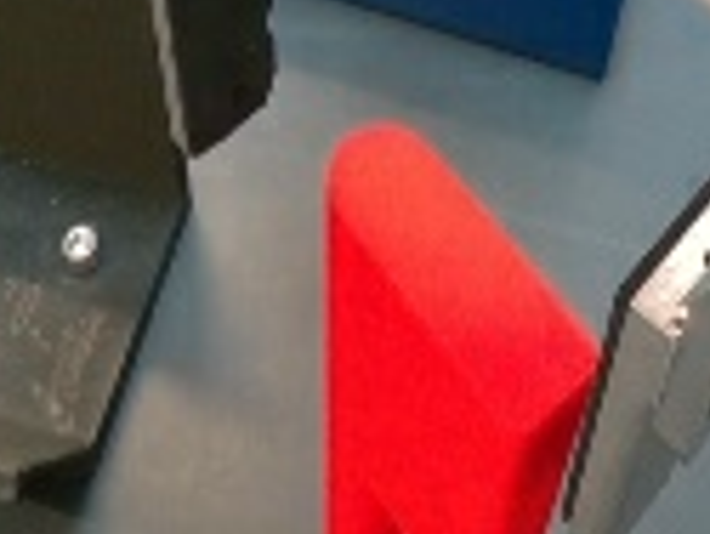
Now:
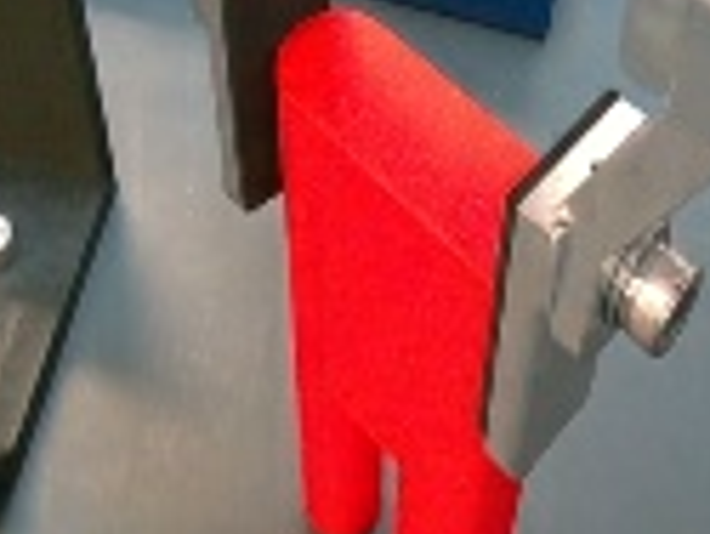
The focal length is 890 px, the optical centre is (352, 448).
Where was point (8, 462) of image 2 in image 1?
[88, 457]
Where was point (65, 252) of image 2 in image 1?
[144, 264]
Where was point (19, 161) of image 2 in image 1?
[104, 176]
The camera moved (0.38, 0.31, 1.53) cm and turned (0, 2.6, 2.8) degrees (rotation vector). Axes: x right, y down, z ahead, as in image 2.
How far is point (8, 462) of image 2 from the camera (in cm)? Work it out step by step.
Same point in image 1: (88, 457)
Lens distortion: small
Without the rotation = (88, 457) rotated by (0, -2.6, -2.8) degrees = (44, 471)
Disparity in x = 44 - 8 = 36 px
Pixels from centre = 44 - 352 = -308 px
Depth = (focal length · move right - pixels from centre · move ahead) / disparity = (890 · 0.38 - (-308) · 1.53) / 36 = (338.2 - (-471.24)) / 36 = 809.44 / 36 = 22.5 cm
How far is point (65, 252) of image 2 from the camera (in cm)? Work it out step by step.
Same point in image 1: (144, 264)
Lens distortion: small, but non-square pixels can throw off triangulation
Depth ≈ 24.4 cm
